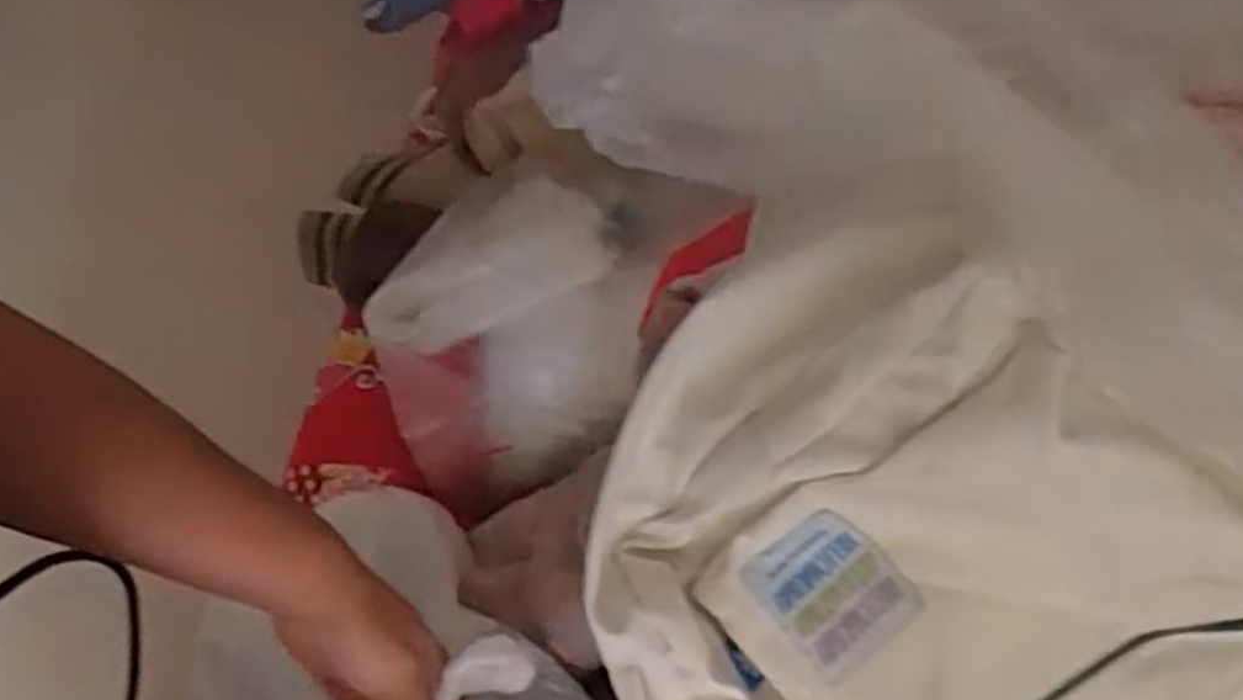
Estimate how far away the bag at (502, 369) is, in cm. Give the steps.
Opposite edges: (502, 172), (502, 504)
True size ≈ 24.9 cm
Apparent size = 504 − 172 = 332 px
Focal length ≈ 990 px
Distance from the camera = focal length × true size ÷ apparent size = 990 × 24.9 ÷ 332 = 74.2 cm
